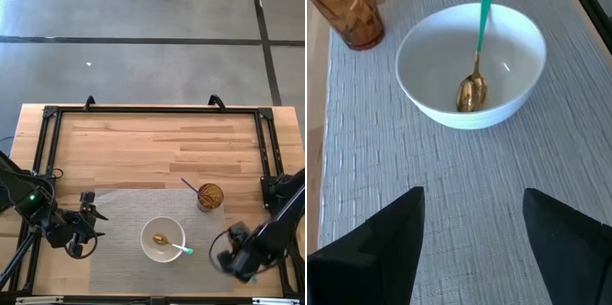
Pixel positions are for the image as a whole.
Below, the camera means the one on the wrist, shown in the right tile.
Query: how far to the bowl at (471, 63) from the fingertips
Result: 29.1 centimetres
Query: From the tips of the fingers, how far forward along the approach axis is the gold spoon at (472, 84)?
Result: 22.8 centimetres
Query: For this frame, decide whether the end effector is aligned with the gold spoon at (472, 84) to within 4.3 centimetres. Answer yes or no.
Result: Yes
